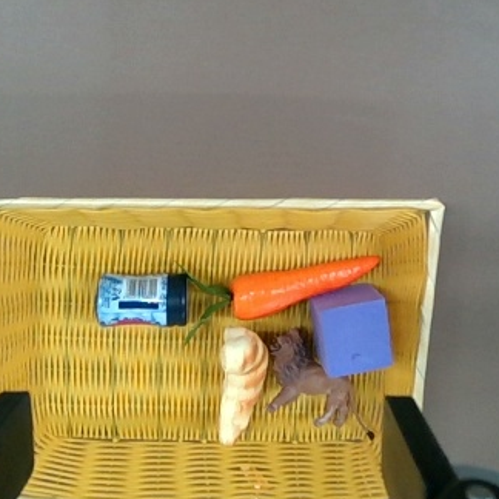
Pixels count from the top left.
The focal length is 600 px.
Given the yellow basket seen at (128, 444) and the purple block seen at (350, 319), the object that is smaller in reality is the purple block.
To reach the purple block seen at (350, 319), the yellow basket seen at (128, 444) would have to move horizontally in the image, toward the right.
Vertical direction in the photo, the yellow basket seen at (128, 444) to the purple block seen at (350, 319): up.
